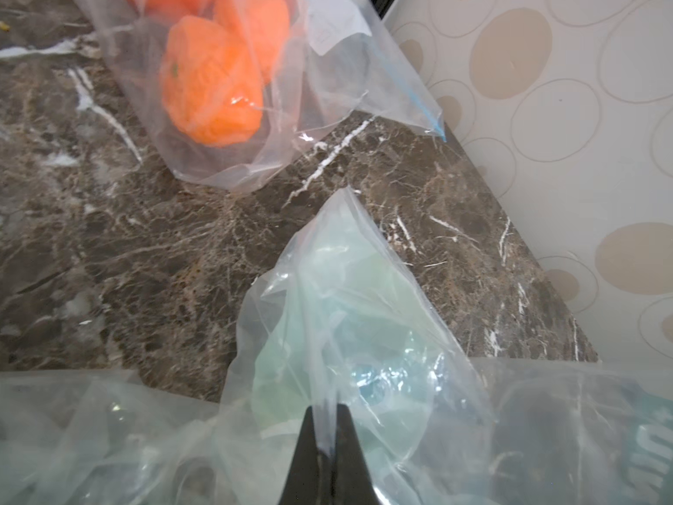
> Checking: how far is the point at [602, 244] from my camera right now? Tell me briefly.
Roughly 46 cm from the viewpoint.
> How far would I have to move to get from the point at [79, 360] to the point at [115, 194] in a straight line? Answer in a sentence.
The distance is about 9 cm.
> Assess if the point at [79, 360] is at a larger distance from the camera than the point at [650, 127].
No
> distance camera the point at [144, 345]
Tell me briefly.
Somewhere near 15 cm.
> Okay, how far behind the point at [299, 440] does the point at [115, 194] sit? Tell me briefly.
About 9 cm.
